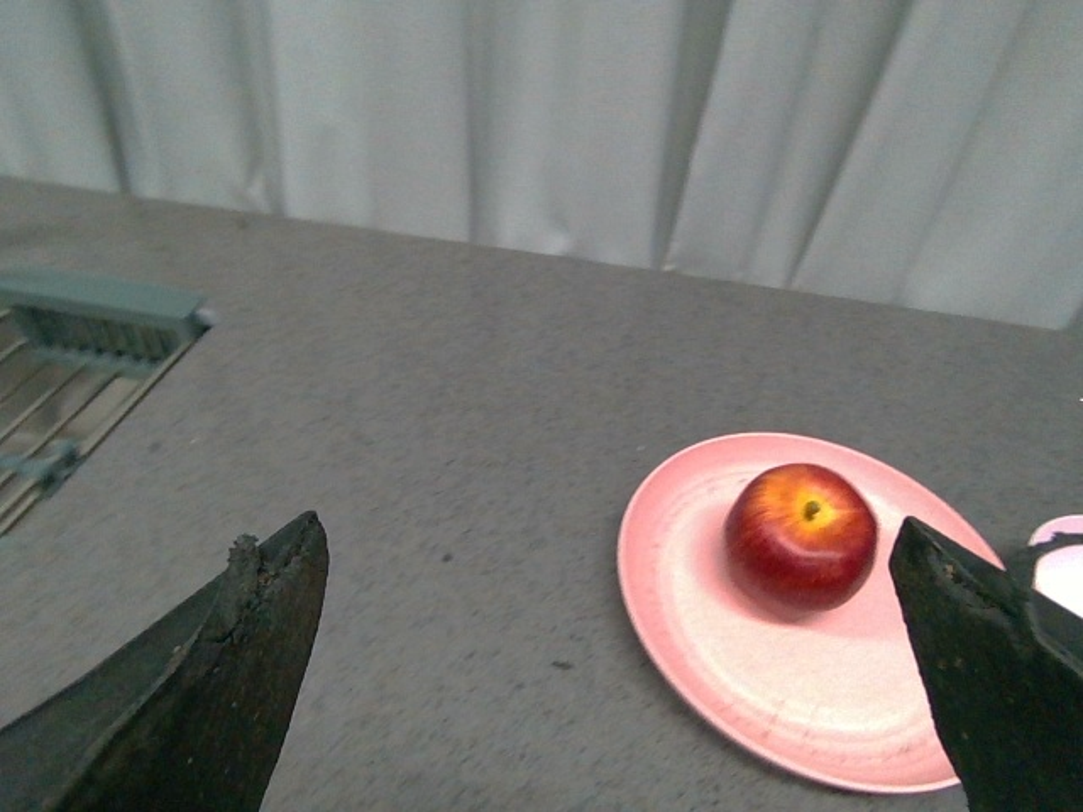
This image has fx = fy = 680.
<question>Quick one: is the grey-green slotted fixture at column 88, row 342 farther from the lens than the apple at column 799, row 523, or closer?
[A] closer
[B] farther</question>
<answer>B</answer>
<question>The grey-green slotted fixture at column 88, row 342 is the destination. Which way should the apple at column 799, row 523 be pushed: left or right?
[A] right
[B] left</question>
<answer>B</answer>
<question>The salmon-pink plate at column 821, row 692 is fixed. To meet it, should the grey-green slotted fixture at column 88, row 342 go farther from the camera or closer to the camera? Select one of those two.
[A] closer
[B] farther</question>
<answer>A</answer>
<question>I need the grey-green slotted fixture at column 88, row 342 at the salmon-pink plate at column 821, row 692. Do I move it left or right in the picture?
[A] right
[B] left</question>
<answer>A</answer>
